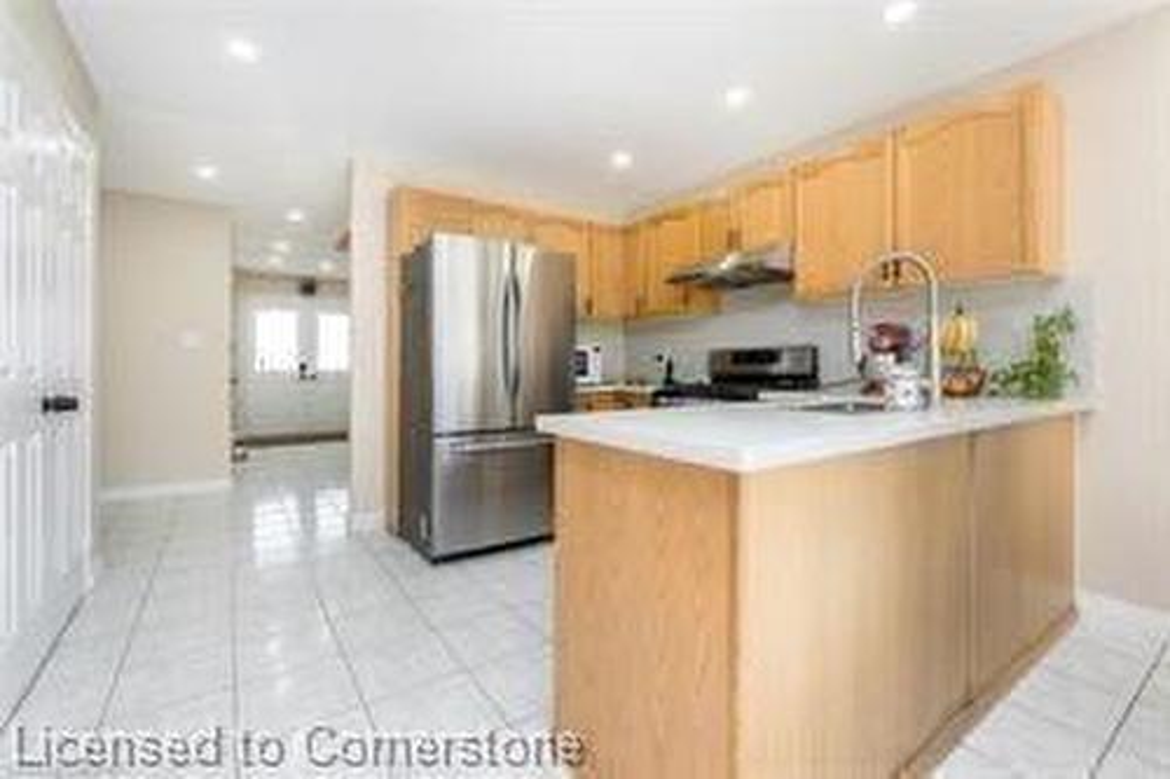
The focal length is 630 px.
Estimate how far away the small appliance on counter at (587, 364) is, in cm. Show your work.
Endpoints: (587, 344), (587, 384)
Actual span: about 33.3 cm
Apparent span = 384 - 344 = 40 px
Distance from the camera = focal length * actual span / apparent span = 630 * 33.3 / 40 = 524.5 cm
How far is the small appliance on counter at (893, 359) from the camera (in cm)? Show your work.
Endpoints: (891, 320), (891, 409)
Actual span: about 31.1 cm
Apparent span = 409 - 320 = 89 px
Distance from the camera = focal length * actual span / apparent span = 630 * 31.1 / 89 = 220.1 cm
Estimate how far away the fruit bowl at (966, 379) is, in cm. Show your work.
Endpoints: (942, 381), (986, 381)
Actual span: about 20.4 cm
Apparent span = 986 - 942 = 44 px
Distance from the camera = focal length * actual span / apparent span = 630 * 20.4 / 44 = 292.1 cm
